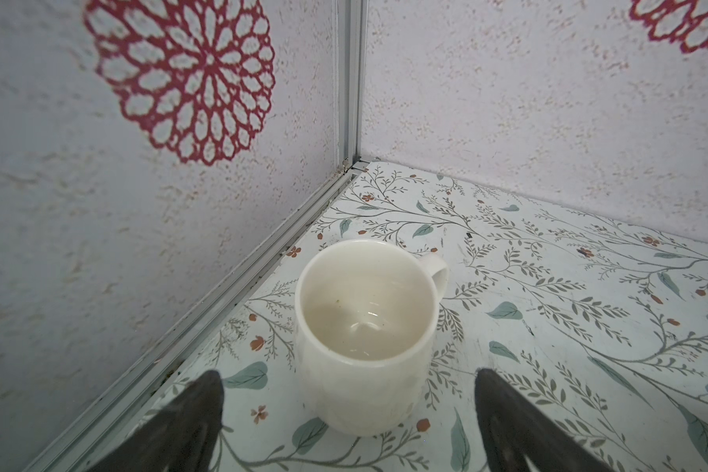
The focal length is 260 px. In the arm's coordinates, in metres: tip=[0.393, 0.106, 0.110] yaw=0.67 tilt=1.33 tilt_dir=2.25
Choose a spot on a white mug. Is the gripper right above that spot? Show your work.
White mug: at (365, 327)
Where the gripper would land: (351, 461)
Gap right in the picture ≈ 0.011 m
Gap up in the picture ≈ 0.081 m
Picture right, in the arm's axes = (cos(yaw), sin(yaw)) = (cos(0.67), sin(0.67)) = (0.784, 0.621)
Picture up, in the arm's axes = (-sin(yaw), cos(yaw)) = (-0.621, 0.784)
Move = gap right × picture right + gap up × picture up = 0.011 × (0.784, 0.621) + 0.081 × (-0.621, 0.784) = (-0.042, 0.070) m
Target = tip + move = (0.393, 0.106) + (-0.042, 0.070) = (0.351, 0.176) m
Distance to move = √((-0.042)² + 0.070²) = 0.082 m
Lined up (within 0.02 m)? 0.082 ≥ 0.02, so no
